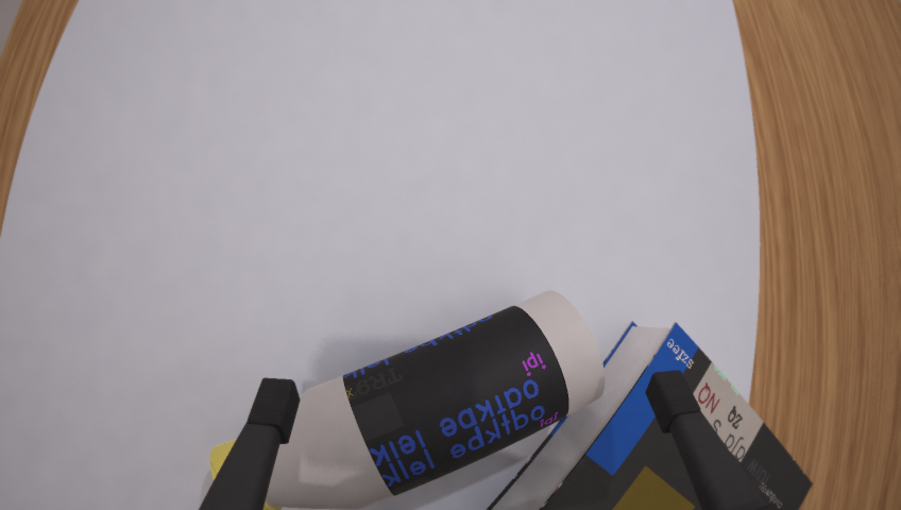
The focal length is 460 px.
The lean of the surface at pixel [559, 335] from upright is 63°.
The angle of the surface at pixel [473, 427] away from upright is 79°.
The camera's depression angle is 77°.
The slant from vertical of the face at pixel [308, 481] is 69°.
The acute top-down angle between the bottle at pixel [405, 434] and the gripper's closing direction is 21°.
